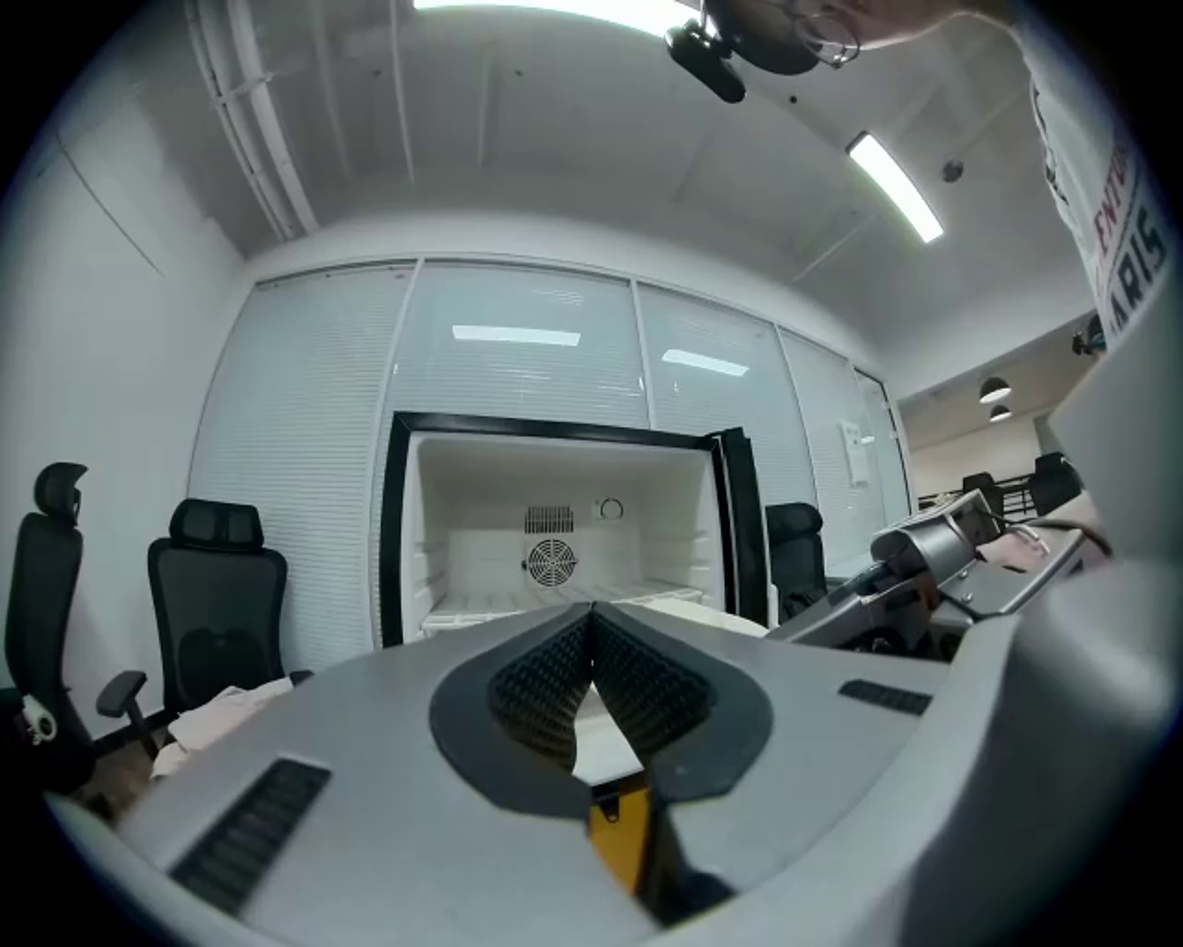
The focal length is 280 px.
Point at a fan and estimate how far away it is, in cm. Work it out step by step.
Pixel: (548, 559)
Endpoints: (535, 546), (569, 580)
Size in pixels = sqrt((569 - 535)**2 + (580 - 546)**2) = 48 px
Actual size ~ 8.1 cm
Depth = focal length * actual size / size in pixels = 280 * 8.1 / 48 = 47.2 cm
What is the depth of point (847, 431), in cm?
160.3
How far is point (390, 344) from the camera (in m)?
0.890
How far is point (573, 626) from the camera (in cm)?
9.3
